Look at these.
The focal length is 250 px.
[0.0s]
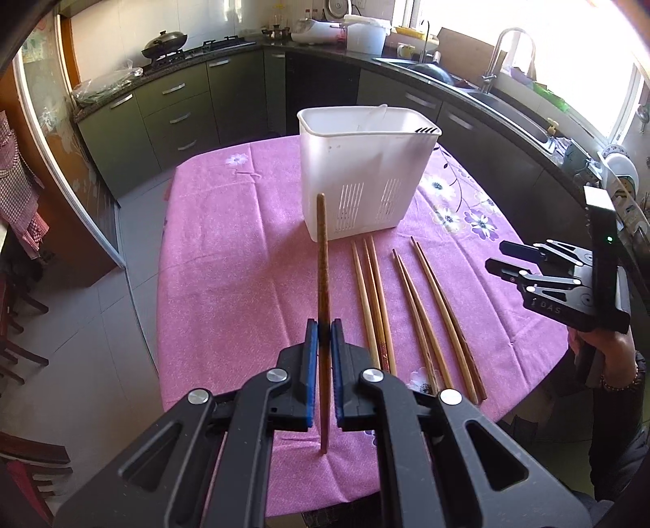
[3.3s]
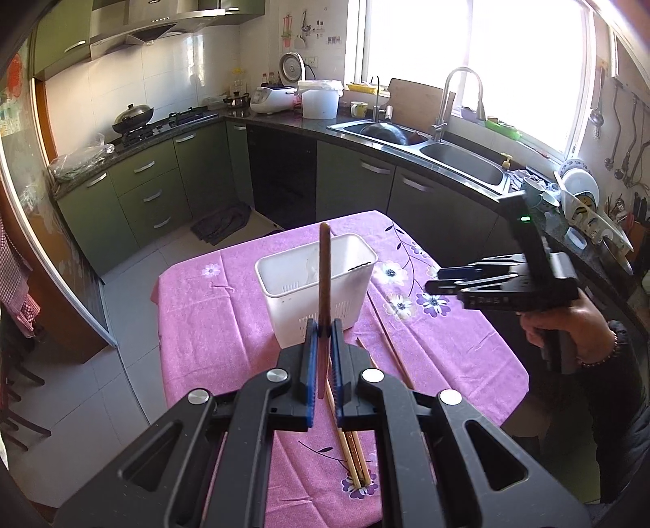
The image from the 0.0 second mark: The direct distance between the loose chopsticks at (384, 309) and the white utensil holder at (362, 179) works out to 0.145 m.
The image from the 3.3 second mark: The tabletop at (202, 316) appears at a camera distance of 0.417 m.
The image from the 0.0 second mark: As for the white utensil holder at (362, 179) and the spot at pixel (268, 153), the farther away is the spot at pixel (268, 153).
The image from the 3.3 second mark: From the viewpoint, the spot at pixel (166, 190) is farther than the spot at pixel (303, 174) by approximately 0.184 m.
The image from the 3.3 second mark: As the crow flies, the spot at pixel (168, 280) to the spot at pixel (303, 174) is 0.929 m.
